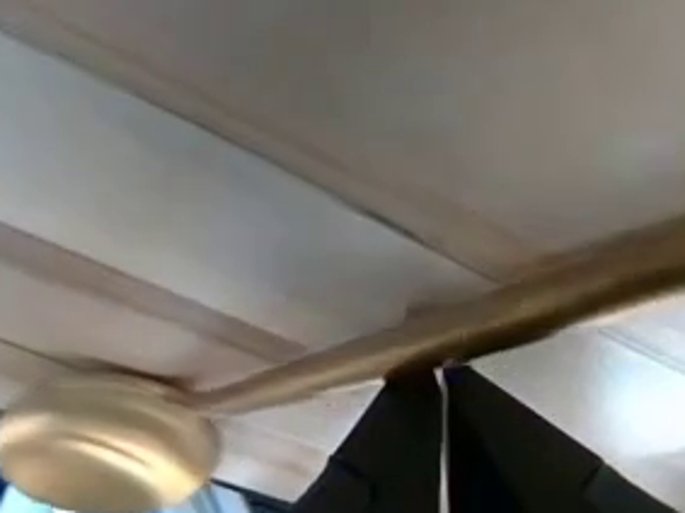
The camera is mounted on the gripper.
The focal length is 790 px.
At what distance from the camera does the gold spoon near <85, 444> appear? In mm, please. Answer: 137 millimeters
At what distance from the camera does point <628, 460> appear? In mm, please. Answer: 132 millimeters
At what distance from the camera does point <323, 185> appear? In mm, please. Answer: 78 millimeters
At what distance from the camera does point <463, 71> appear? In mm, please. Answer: 61 millimeters
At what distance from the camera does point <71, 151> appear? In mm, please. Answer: 82 millimeters
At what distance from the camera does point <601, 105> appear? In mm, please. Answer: 61 millimeters
